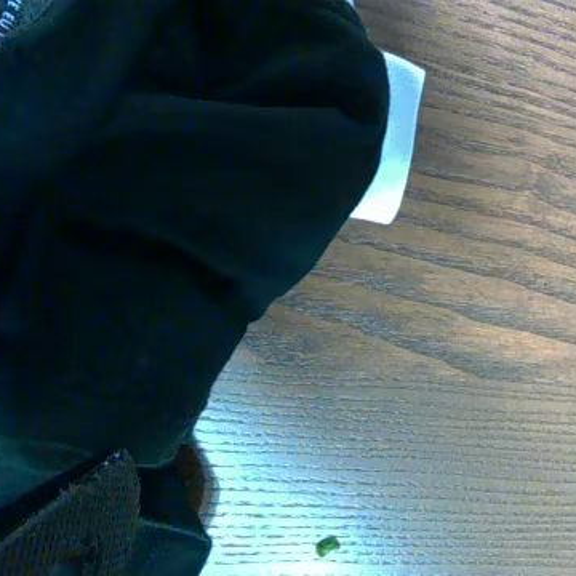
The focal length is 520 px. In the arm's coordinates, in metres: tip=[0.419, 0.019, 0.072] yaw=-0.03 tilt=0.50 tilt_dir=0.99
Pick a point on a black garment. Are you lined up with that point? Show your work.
Black garment: pixel (114, 165)
Going straight down, the gripper lands at: (295, 379)
Gap right in the picture ≈ -0.048 m
Gap up in the picture ≈ 0.061 m
Picture right, in the arm's axes = (cos(yaw), sin(yaw)) = (cos(-0.03), sin(-0.03)) = (1.000, -0.030)
Picture up, in the arm's axes = (-sin(yaw), cos(yaw)) = (0.030, 1.000)
Move = gap right * picture right + gap up * picture up = -0.048 * (1.000, -0.030) + 0.061 * (0.030, 1.000) = (-0.046, 0.062) m
Goal = tip + move = (0.419, 0.019) + (-0.046, 0.062) = (0.373, 0.081) m
Distance to move = sqrt((-0.046)^2 + 0.062^2) = 0.077 m
Lined up (within 0.02 m)? 0.077 >= 0.02, so no
